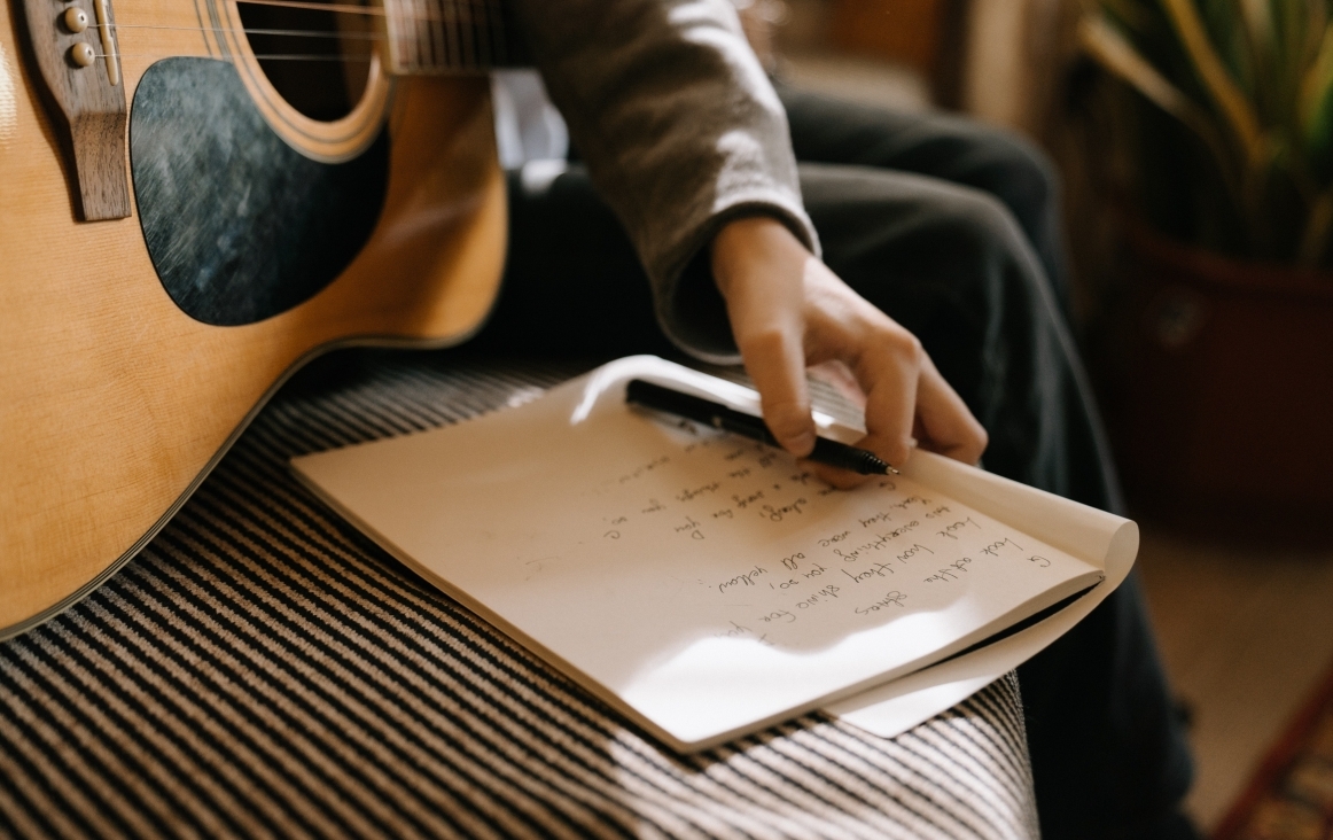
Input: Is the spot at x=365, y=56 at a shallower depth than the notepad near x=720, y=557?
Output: no
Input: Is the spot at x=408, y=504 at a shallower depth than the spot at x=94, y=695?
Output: no
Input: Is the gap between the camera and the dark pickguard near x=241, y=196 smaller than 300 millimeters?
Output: no
